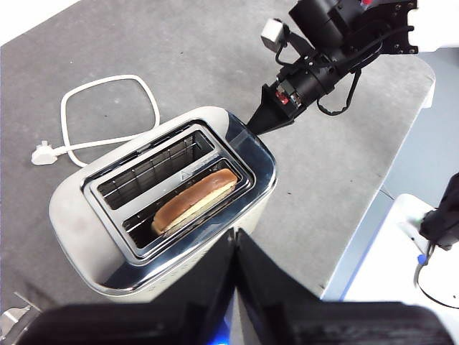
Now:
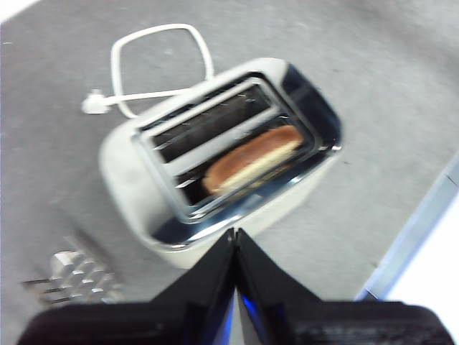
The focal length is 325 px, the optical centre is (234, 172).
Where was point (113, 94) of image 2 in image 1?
[63, 144]
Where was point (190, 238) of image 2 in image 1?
[141, 280]
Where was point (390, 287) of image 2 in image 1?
hidden
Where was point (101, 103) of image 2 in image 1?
[50, 153]
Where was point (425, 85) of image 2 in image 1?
[351, 120]
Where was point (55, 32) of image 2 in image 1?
[1, 87]
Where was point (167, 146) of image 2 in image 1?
[117, 193]
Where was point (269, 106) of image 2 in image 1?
[211, 149]
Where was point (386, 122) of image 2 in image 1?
[321, 154]
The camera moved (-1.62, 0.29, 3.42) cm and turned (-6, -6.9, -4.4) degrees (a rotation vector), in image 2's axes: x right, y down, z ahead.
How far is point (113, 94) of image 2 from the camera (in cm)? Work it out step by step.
Match in image 1: (63, 144)
Lens distortion: small
Corrected for the turn = (63, 144) rotated by (6, 6.9, 4.4) degrees = (112, 101)
Parallax in y = 101 - 94 = 7 px, too small to triangulate
Estimated depth ≈ 57.5 cm
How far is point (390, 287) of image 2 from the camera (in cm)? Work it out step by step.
Match in image 1: hidden, so can't triangulate
Estimated depth ≈ 47.3 cm
